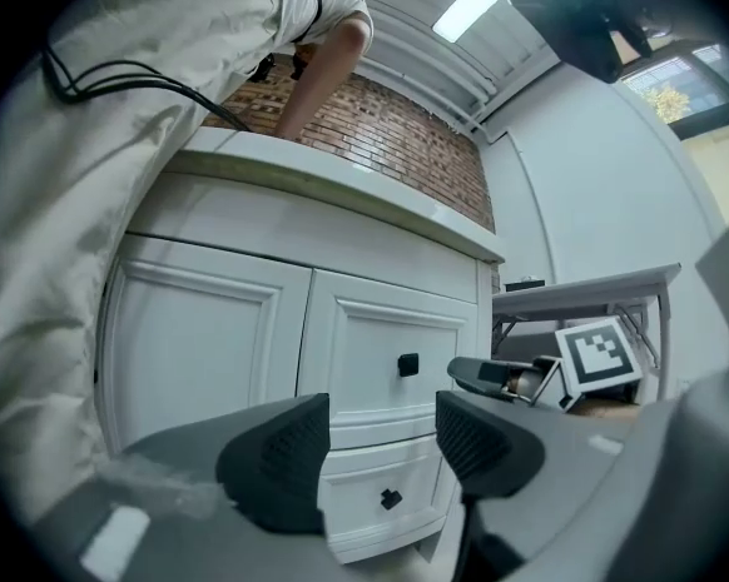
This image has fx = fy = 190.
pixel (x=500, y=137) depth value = 121.1 cm
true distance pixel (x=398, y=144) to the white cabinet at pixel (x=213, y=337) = 134.1 cm
